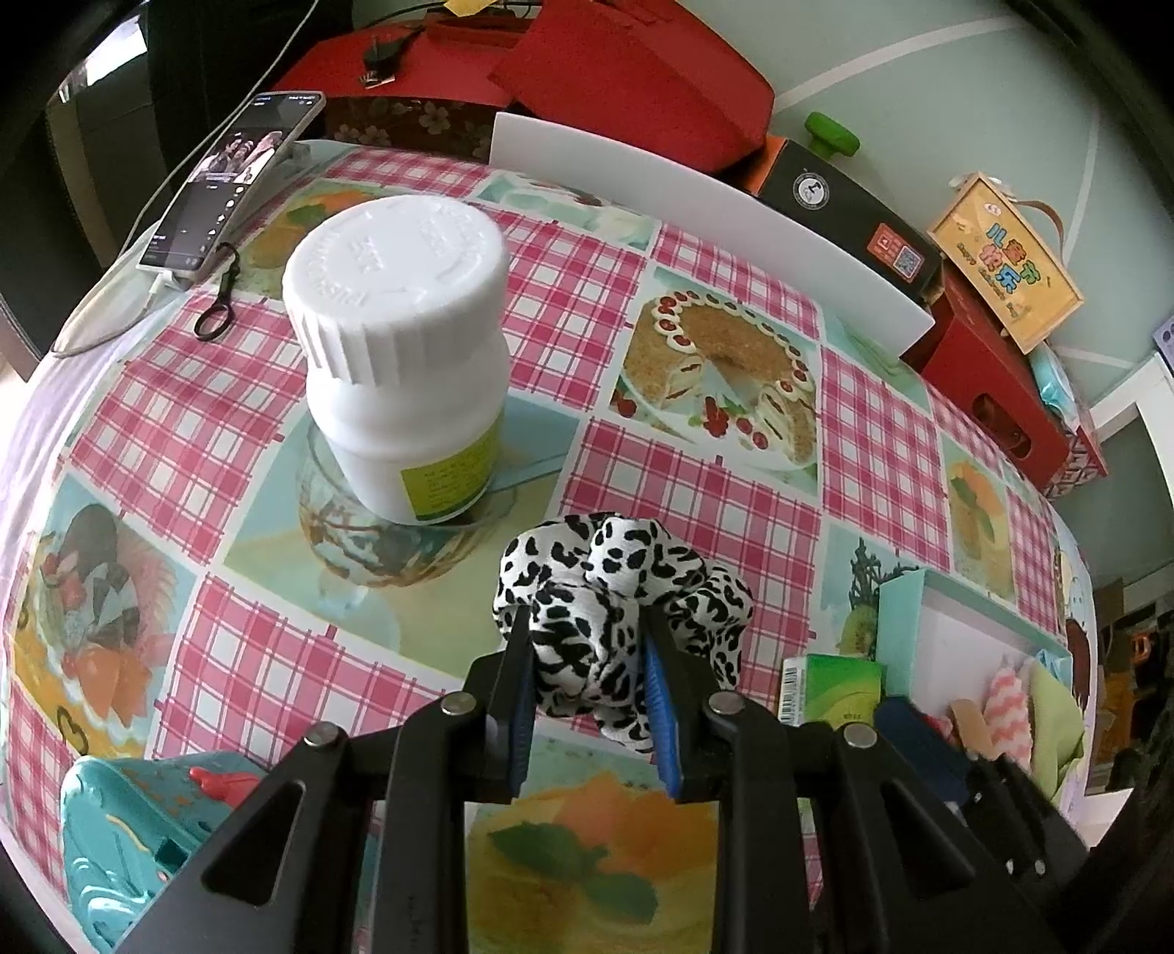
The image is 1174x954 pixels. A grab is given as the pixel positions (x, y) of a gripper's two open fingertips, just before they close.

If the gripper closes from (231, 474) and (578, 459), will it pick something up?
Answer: No

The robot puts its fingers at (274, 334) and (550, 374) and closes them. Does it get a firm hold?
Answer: Yes

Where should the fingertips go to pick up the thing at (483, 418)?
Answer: [[272, 382], [539, 328]]

